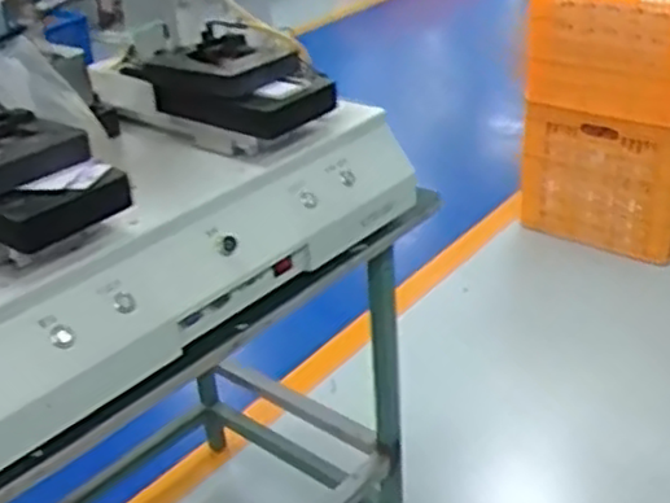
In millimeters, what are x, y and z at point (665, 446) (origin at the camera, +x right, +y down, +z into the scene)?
(818, 484, 2115)

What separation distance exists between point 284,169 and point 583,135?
1369 millimetres

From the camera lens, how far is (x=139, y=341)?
0.795m

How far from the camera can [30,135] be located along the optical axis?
31.40 inches

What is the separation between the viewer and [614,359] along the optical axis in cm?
218.0

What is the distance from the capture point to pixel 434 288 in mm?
2169

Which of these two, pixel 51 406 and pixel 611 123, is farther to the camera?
pixel 611 123

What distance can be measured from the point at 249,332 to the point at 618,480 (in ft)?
4.981

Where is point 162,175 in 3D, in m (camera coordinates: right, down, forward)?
(-0.192, -0.084, 0.925)

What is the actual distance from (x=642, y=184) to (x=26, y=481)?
170.7 centimetres

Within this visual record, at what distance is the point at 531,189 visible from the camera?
2.270 meters

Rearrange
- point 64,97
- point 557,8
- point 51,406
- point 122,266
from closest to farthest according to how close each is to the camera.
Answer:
point 51,406 < point 122,266 < point 64,97 < point 557,8

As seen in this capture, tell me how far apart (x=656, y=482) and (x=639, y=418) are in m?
0.159

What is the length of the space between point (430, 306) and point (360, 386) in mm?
401

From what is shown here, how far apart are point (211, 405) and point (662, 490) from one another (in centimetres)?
117.6

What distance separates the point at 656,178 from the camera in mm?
2011

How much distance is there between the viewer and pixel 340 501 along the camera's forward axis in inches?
50.09

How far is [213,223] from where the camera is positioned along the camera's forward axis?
2.878 ft

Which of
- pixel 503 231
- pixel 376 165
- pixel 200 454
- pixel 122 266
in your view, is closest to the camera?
pixel 122 266

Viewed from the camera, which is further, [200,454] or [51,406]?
[200,454]

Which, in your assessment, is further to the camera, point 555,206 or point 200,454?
point 555,206

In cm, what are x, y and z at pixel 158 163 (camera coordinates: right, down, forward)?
(-20.2, -10.0, 95.5)

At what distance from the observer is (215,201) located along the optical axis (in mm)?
886
